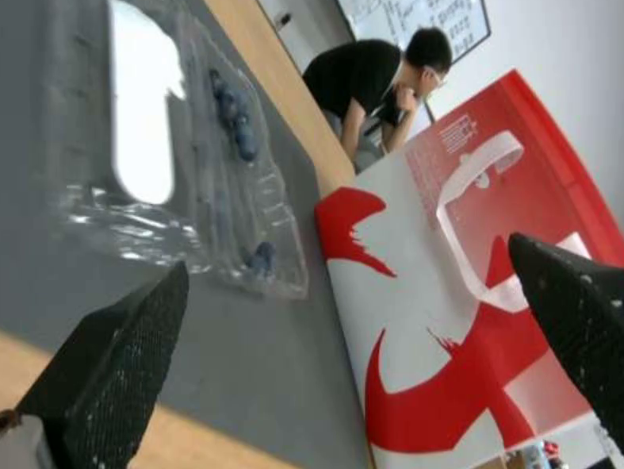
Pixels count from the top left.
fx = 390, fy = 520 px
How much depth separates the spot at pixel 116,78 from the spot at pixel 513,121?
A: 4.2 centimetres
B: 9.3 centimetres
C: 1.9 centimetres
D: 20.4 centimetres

D

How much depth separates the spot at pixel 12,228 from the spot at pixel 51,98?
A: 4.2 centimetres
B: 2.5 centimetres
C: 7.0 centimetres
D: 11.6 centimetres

A

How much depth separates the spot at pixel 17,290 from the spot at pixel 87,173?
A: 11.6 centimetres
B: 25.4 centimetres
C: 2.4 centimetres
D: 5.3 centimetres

D

